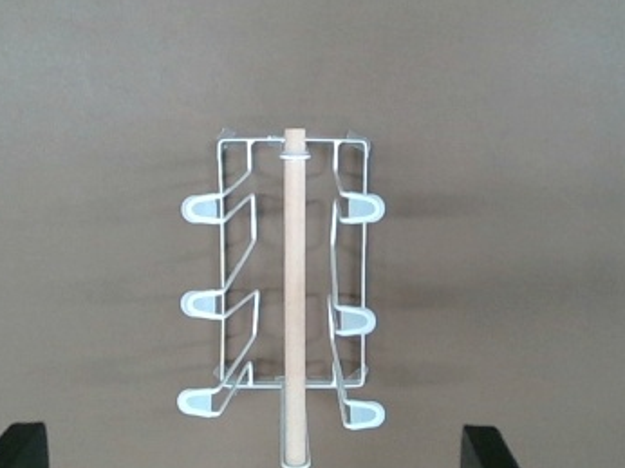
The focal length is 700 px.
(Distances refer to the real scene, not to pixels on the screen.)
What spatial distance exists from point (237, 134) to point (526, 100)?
0.262 meters

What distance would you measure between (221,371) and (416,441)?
19.9cm

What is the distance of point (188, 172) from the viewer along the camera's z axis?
0.629 m

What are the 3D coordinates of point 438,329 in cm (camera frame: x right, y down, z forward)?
(11.7, 8.9, 66.2)

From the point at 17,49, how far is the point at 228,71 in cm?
18.8

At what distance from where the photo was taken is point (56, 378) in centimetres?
65.7

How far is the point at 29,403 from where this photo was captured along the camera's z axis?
2.168 feet

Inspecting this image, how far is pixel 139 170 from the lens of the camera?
2.058 ft

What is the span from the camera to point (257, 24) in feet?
1.999

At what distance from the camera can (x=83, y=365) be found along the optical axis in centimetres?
65.6

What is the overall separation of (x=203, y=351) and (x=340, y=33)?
0.317m

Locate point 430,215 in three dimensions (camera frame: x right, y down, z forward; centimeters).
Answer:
(10.8, -1.7, 64.3)

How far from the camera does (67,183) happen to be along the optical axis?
2.057 ft

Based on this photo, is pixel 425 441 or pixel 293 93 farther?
pixel 425 441

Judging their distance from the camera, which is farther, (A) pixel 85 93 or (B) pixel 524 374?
(B) pixel 524 374

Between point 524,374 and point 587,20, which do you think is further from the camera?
point 524,374

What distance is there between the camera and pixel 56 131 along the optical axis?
61.9 cm

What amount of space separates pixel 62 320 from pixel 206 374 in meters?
0.143

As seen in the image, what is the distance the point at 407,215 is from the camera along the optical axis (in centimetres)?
64.2

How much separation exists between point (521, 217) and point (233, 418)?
327mm

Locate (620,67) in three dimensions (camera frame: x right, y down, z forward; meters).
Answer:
(0.277, -0.150, 0.626)
